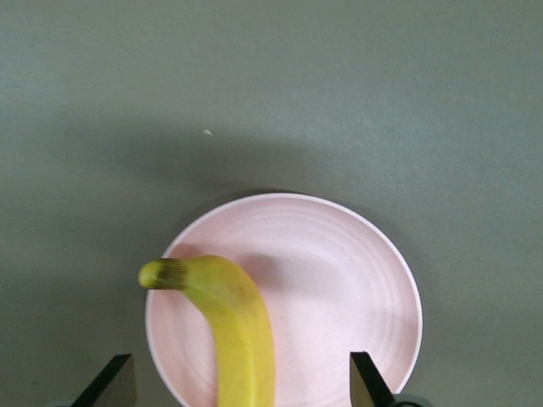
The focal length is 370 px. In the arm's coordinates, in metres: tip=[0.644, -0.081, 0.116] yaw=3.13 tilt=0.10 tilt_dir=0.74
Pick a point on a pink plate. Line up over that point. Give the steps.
Pink plate: pixel (337, 286)
Spot straight below the gripper: (259, 291)
Gap right in the image ≈ 0.055 m
Gap up in the image ≈ -0.003 m
Image right, in the arm's axes = (cos(yaw), sin(yaw)) = (cos(3.13), sin(3.13)) = (-1.000, 0.012)
Image up, in the arm's axes = (-sin(yaw), cos(yaw)) = (-0.012, -1.000)
Move = gap right * image right + gap up * image up = 0.055 * (-1.000, 0.012) + (-0.003) * (-0.012, -1.000) = (-0.055, 0.004) m
Target = tip + move = (0.644, -0.081) + (-0.055, 0.004) = (0.589, -0.077) m
Length of the move = sqrt((-0.055)^2 + 0.004^2) = 0.055 m
Lined up before moving (within 0.02 m)? 0.055 >= 0.02, so no
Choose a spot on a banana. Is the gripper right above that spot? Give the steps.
Banana: pixel (218, 286)
Spot straight below the gripper: (259, 291)
Gap right in the image ≈ -0.024 m
Gap up in the image ≈ 0.013 m
Image right, in the arm's axes = (cos(yaw), sin(yaw)) = (cos(3.13), sin(3.13)) = (-1.000, 0.012)
Image up, in the arm's axes = (-sin(yaw), cos(yaw)) = (-0.012, -1.000)
Move = gap right * image right + gap up * image up = -0.024 * (-1.000, 0.012) + 0.013 * (-0.012, -1.000) = (0.024, -0.013) m
Target = tip + move = (0.644, -0.081) + (0.024, -0.013) = (0.668, -0.094) m
Length of the move = sqrt(0.024^2 + (-0.013)^2) = 0.027 m
Lined up (within 0.02 m)? 0.027 >= 0.02, so no
